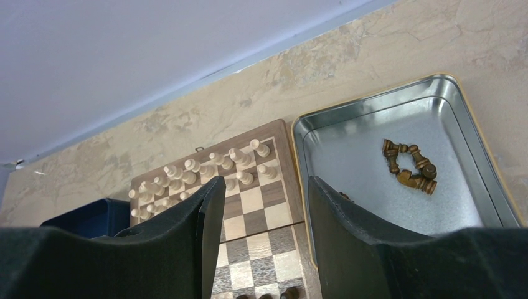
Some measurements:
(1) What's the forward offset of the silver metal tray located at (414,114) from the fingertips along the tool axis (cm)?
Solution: 15.8 cm.
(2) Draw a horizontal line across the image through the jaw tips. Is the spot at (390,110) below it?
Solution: No.
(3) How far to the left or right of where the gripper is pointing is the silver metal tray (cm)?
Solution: 17.8 cm to the right.
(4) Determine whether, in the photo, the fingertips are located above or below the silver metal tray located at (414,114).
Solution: Below.
